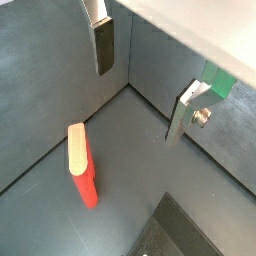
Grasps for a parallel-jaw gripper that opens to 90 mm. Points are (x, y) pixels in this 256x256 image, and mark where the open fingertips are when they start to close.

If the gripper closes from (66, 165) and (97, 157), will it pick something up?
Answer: Yes

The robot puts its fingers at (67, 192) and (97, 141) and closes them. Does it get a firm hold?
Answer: Yes

